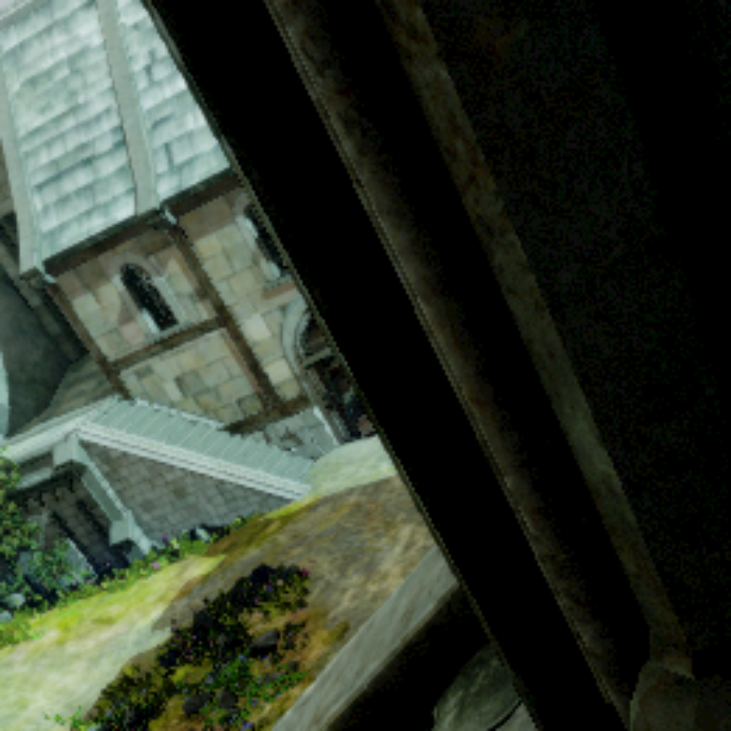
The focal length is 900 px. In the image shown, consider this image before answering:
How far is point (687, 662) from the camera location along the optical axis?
1.12 meters

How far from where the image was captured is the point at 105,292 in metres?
26.1

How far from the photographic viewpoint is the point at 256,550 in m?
21.8

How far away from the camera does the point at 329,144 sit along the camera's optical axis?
4.17 feet

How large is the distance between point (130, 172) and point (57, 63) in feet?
13.4

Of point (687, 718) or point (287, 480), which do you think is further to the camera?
point (287, 480)

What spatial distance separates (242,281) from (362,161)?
24.2m

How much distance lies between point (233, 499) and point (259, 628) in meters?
6.96

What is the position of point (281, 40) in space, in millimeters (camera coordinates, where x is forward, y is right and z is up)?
(1247, -89, 386)

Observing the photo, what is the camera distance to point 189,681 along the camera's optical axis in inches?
663

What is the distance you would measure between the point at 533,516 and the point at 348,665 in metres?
1.98

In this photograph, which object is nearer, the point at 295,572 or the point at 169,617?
the point at 295,572

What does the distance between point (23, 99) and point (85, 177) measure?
3.26m

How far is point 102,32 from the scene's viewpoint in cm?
2684

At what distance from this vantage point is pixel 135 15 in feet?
86.7

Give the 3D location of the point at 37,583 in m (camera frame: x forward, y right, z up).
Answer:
(27.09, -9.23, -6.50)

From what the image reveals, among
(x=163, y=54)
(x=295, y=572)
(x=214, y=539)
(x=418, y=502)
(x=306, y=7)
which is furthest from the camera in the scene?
(x=163, y=54)

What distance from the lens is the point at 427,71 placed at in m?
1.00

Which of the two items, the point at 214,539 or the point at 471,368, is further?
the point at 214,539

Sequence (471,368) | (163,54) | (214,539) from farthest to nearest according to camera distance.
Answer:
(163,54), (214,539), (471,368)

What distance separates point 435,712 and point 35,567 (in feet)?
85.9

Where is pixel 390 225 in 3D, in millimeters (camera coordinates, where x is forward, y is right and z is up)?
(1122, 39, 155)

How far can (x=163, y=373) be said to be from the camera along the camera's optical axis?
2655cm
